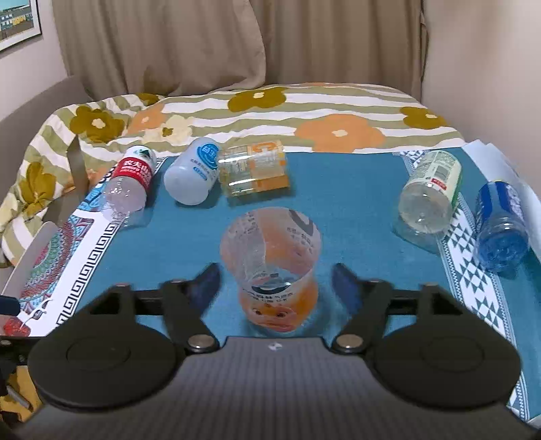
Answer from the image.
Would you say point column 253, row 92 or point column 362, row 80 is farther from the camera?
(A) point column 253, row 92
(B) point column 362, row 80
-> B
Would you say point column 213, row 327 sits under 20 inches away from the camera?
(A) Yes
(B) No
-> A
Where along the depth axis is point column 372, row 77, counting from the camera?
(A) 47.4 inches
(B) 31.8 inches
(C) 21.3 inches
-> A
Tell me if point column 422, row 374 is farther away than point column 232, row 242.
(A) Yes
(B) No
-> B
